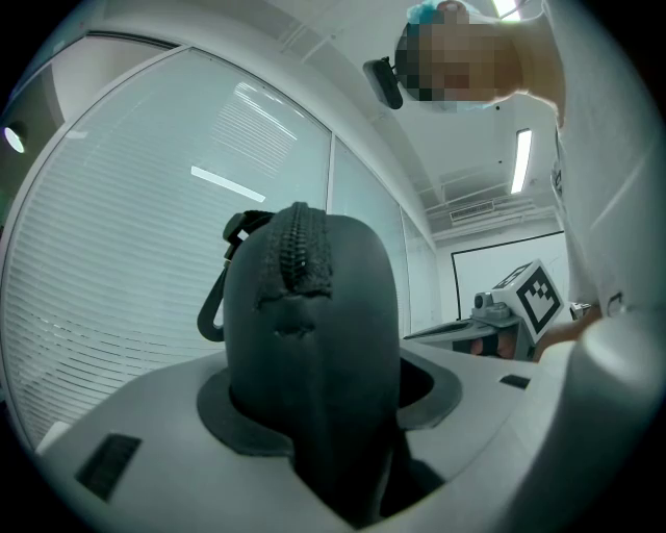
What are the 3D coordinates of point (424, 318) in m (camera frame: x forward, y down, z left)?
(1.715, 0.669, -1.123)

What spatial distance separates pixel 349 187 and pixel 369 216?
0.253 metres

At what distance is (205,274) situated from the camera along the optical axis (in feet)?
1.146

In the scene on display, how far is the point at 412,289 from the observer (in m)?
1.495

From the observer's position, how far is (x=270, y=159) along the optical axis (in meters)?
0.550

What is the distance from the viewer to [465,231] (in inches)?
104.17

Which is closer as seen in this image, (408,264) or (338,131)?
(338,131)

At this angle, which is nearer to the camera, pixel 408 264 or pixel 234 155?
pixel 234 155

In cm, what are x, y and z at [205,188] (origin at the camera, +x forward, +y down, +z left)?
(36.6, -22.4, 37.9)

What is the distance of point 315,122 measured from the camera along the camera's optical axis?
0.823 metres

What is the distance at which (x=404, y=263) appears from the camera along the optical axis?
4.697ft

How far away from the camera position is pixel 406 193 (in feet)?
6.763

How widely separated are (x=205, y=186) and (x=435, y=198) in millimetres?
3730

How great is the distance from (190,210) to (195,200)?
35 millimetres

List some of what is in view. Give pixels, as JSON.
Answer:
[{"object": "dark glasses case", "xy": [311, 311]}]

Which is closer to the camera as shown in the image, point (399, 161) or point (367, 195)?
point (367, 195)

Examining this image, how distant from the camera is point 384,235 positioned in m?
1.201

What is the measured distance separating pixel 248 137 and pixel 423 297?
216.8 cm
